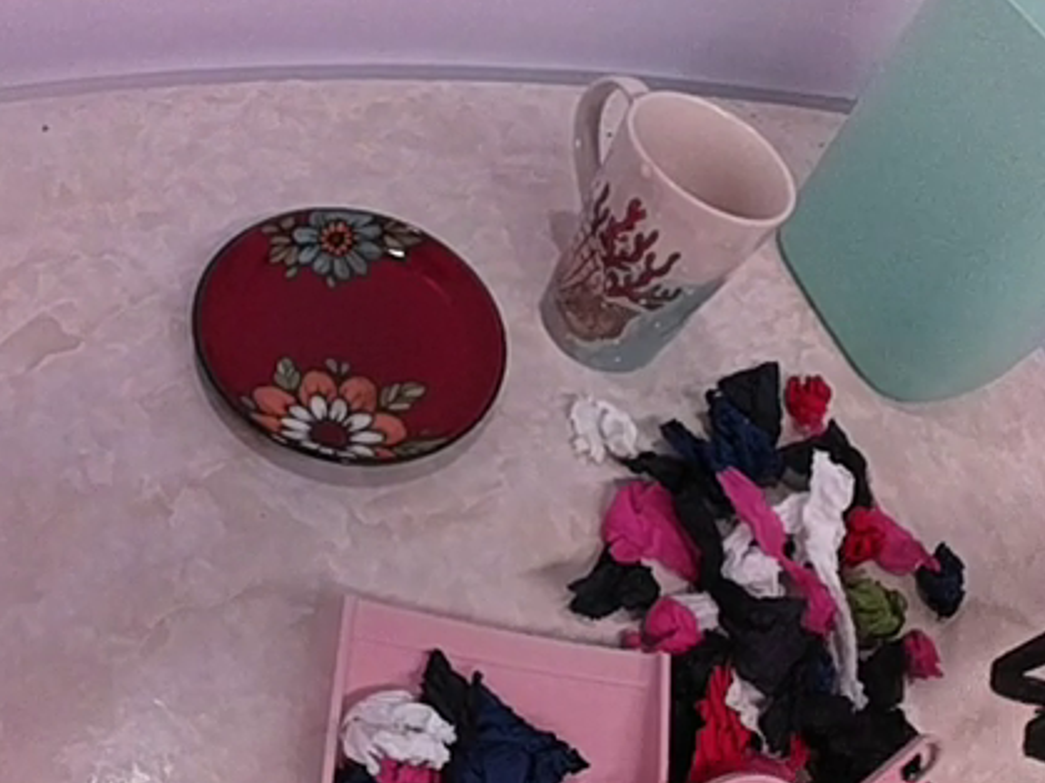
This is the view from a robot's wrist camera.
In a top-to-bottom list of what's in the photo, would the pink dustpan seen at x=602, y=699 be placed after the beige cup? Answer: yes
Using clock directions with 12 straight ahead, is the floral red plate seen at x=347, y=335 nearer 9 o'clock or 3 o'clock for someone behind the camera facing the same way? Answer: 9 o'clock
